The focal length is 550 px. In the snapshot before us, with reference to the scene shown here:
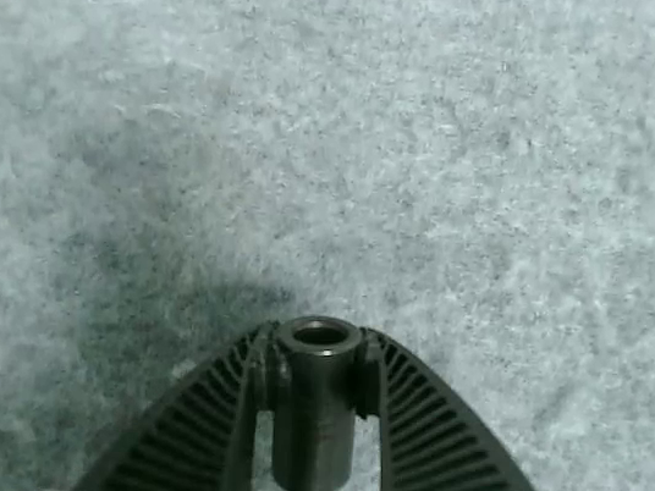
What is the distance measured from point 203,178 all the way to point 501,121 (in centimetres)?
11.4

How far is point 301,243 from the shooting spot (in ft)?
0.597

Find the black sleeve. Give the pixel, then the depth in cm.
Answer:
(313, 419), 11.9 cm

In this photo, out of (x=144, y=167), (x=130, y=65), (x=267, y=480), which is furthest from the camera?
(x=130, y=65)

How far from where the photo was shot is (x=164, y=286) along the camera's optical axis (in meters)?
0.175

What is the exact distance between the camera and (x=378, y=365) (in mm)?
115

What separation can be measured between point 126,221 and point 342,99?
0.091m

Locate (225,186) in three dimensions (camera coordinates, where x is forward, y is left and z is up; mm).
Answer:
(191, 35, 20)

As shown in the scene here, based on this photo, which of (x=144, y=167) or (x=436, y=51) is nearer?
(x=144, y=167)

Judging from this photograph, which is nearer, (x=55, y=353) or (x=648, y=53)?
(x=55, y=353)

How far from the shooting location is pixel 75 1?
0.750 ft

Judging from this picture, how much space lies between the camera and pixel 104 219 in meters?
0.185

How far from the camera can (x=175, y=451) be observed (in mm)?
87

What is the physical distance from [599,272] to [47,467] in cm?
17.6

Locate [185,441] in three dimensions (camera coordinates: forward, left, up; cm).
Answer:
(9.0, 2.3, -3.2)

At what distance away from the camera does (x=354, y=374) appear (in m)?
0.121

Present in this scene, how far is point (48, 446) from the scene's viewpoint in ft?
0.508

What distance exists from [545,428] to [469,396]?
2.3cm
